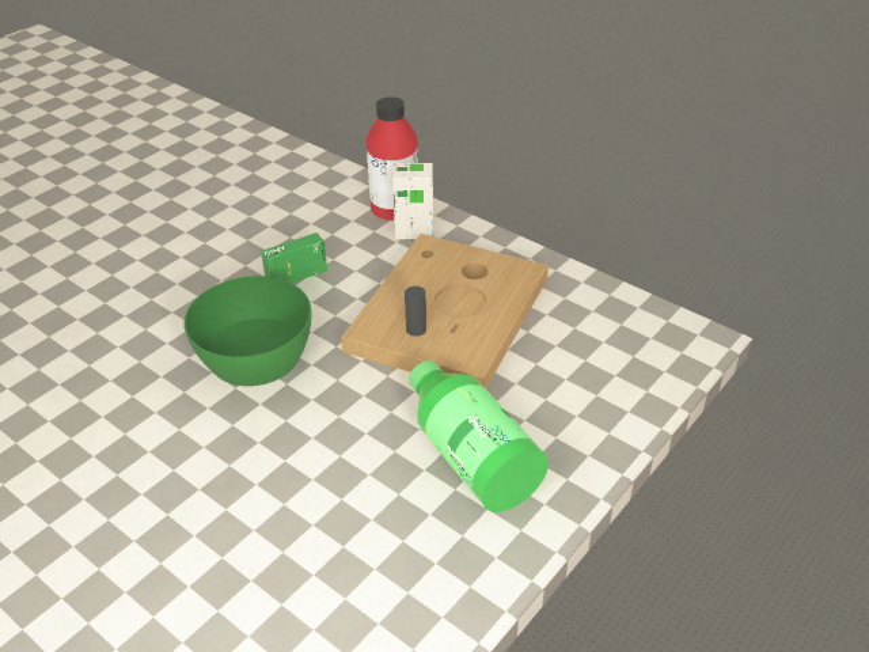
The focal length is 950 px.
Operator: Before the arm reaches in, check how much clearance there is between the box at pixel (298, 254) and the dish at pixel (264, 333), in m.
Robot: 0.039
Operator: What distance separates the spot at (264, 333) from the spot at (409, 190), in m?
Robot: 0.219
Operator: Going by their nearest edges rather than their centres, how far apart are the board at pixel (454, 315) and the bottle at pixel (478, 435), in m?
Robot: 0.018
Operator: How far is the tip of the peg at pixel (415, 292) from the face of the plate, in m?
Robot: 0.045
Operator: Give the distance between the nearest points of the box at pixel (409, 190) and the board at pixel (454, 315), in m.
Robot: 0.015
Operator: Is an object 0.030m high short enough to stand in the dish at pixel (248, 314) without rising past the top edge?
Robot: Yep.
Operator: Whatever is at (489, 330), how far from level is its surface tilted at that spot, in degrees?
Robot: 0
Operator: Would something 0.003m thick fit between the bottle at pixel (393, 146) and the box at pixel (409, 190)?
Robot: Yep.
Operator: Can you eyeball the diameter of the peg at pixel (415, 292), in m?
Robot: 0.020
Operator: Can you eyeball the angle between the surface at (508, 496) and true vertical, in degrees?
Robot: 0
